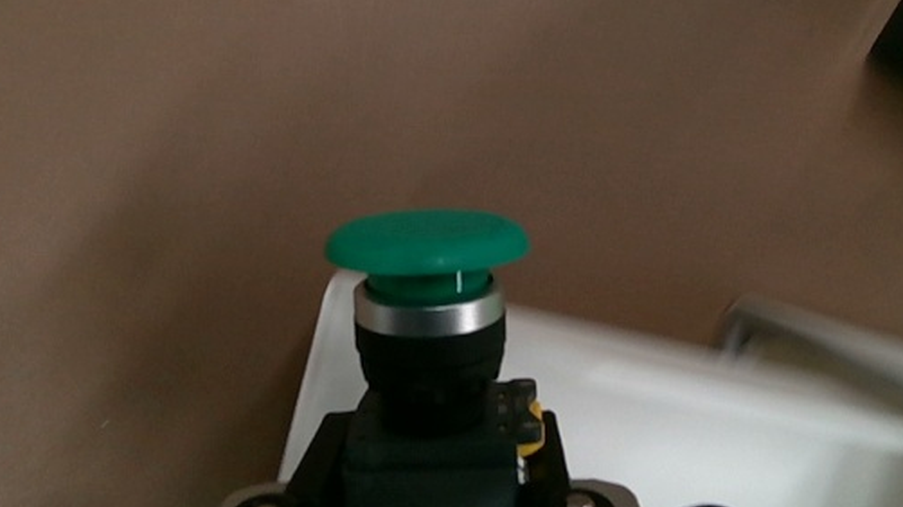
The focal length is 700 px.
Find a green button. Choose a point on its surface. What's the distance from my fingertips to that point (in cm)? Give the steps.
Where the fingertips would meet: pixel (438, 446), depth ≈ 16.4 cm
Green button: pixel (430, 254), depth ≈ 12.8 cm
Forward = object depth - fingertip depth = 12.8 - 16.4 = -3.6 cm
Right of the fingertips ≈ 0.1 cm
Down from the fingertips ≈ -4.9 cm
Distance = √(forward² + right² + down²) = √((-3.6)² + 0.1² + (-4.9)²) = 6.1 cm
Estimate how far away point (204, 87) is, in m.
0.30
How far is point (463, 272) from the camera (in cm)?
13.3
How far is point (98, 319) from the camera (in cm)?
30.1
